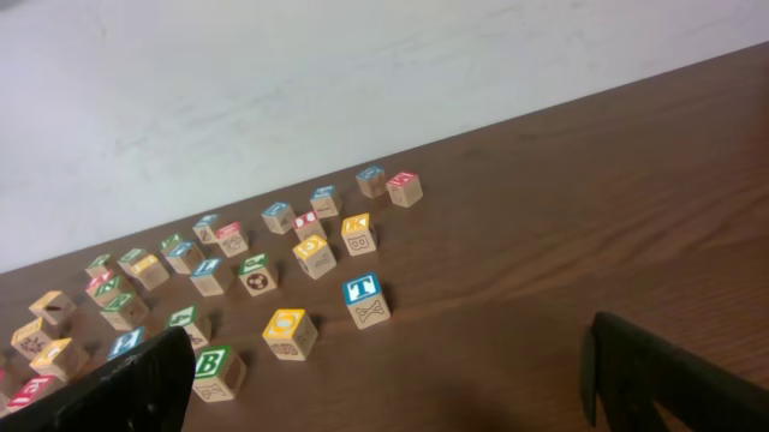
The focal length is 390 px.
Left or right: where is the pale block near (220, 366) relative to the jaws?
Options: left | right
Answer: left
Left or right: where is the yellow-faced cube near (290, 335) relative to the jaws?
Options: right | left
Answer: left
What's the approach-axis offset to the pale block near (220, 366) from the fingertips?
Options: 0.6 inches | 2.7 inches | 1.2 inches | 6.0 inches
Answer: 6.0 inches
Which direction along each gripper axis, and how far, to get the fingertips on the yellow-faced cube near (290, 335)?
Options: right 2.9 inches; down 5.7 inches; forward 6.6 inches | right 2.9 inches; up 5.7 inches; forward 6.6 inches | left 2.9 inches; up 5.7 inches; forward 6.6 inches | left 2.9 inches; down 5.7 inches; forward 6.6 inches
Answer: left 2.9 inches; down 5.7 inches; forward 6.6 inches
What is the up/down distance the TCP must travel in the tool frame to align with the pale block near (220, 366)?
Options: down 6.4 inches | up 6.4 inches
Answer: down 6.4 inches
